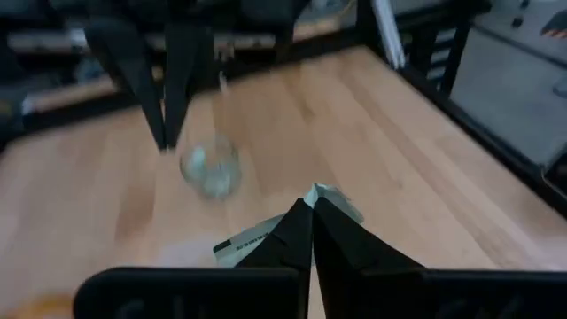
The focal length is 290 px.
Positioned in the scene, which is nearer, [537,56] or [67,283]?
[67,283]

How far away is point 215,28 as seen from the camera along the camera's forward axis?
20.0cm

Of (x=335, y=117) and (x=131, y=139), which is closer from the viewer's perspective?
(x=335, y=117)

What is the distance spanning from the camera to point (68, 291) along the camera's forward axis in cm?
30.8

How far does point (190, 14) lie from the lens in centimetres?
19.5

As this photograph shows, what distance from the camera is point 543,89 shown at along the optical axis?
1581 millimetres

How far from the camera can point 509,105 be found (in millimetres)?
1533

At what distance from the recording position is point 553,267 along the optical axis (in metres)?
0.252

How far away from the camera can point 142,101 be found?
0.601 feet

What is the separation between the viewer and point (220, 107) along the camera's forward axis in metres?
0.520

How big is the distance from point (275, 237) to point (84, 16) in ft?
0.671

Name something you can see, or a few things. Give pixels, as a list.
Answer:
- packet [245, 240]

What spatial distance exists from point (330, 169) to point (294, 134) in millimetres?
92

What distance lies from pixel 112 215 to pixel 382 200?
343 mm

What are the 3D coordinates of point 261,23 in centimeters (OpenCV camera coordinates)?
(-1.7, -9.8, 20.2)

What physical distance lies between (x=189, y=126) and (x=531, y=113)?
5.709ft

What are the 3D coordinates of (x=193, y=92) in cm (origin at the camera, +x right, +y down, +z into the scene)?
(-6.3, -4.8, 19.5)

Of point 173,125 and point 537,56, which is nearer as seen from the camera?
point 173,125
